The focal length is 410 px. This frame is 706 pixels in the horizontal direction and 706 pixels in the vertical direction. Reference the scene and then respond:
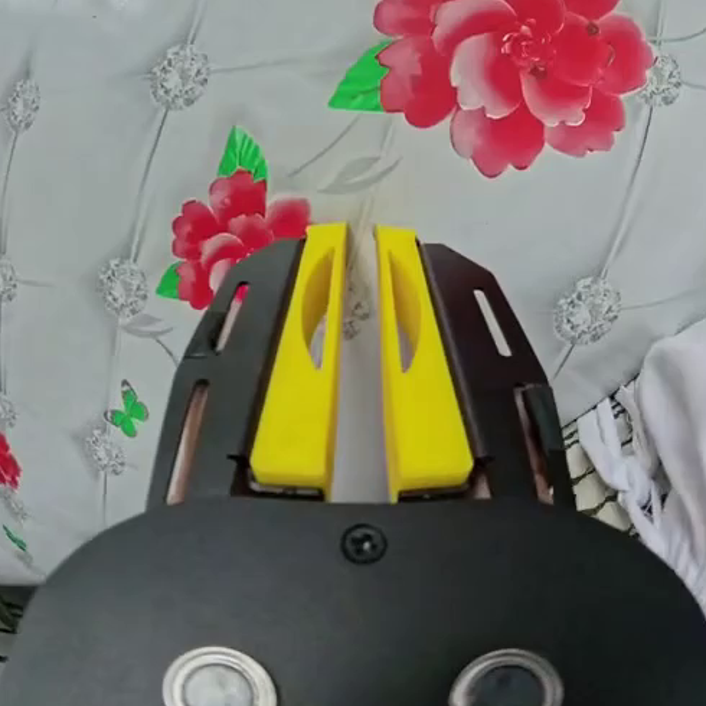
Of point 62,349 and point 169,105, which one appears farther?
point 62,349

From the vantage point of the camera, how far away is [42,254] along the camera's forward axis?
25.9cm

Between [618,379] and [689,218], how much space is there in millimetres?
112

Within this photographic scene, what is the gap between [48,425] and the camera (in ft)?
1.074

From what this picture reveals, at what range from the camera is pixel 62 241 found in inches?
9.91

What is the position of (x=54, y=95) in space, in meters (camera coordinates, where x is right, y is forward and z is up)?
(-0.226, 0.208, 0.166)

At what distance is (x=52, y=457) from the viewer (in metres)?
0.344

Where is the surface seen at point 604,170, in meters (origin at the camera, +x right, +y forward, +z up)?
(0.143, 0.184, 0.094)

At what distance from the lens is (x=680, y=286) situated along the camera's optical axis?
203mm

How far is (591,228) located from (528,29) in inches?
4.74

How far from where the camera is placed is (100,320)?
271mm

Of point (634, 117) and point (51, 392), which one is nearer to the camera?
point (634, 117)

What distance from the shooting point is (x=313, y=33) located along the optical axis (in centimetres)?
17.6

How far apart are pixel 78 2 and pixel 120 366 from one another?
0.896 ft

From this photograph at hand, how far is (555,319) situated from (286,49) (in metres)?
0.223

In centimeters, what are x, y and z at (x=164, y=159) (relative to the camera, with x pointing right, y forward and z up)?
(-12.0, 21.6, 11.3)

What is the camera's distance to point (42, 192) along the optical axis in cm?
23.9

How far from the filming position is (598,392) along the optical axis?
0.780 ft

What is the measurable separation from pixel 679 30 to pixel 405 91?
18.5 centimetres

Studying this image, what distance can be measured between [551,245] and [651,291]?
0.077 meters
